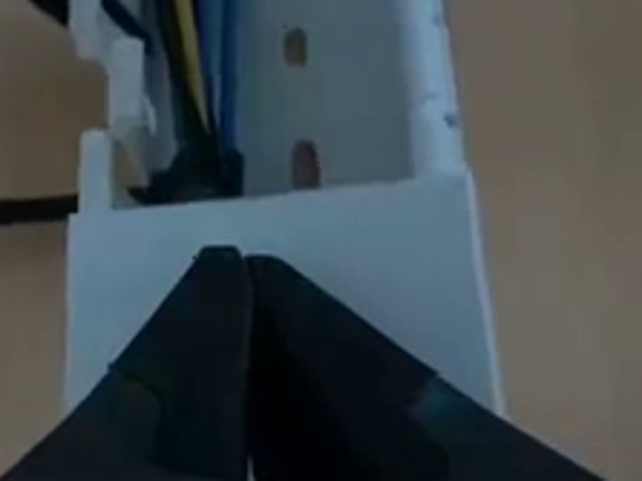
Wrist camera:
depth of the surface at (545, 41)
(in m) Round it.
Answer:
0.18
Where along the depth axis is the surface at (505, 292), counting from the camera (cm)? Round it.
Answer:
17
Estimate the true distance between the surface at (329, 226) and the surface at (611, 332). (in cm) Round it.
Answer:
8
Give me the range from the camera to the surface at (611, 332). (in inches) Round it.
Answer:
6
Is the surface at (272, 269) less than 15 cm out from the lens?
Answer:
yes
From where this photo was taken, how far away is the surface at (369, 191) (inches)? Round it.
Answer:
4
